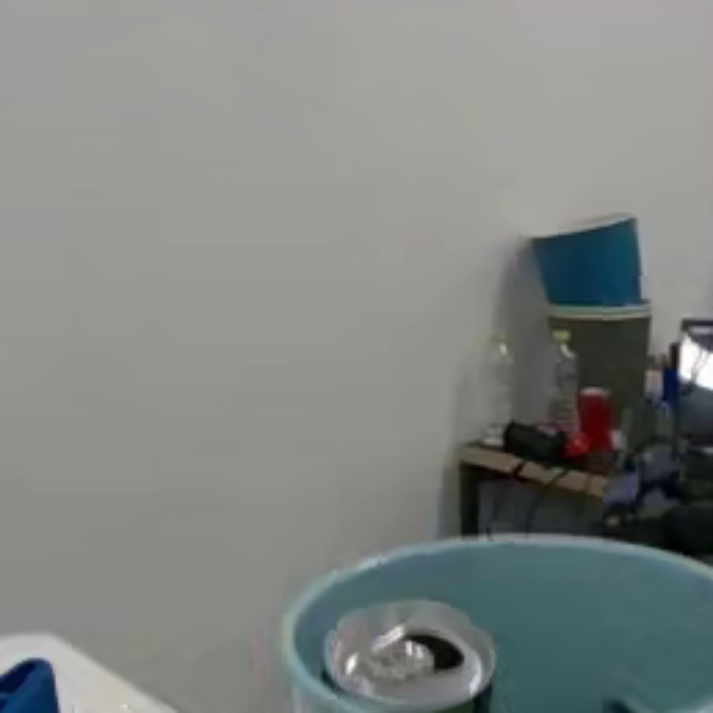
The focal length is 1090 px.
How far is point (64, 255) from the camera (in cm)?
137.9
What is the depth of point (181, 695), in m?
1.575
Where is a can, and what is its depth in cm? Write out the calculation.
Pixel: (421, 656)
Endpoints: (326, 643), (493, 670)
Apparent span = √((493 − 326)² + (670 − 643)²) = 169 px
Real span ≈ 5.3 cm
Depth = focal length × real span ÷ apparent span = 1090 × 5.3 ÷ 169 = 34.2 cm
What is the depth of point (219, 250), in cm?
154.2
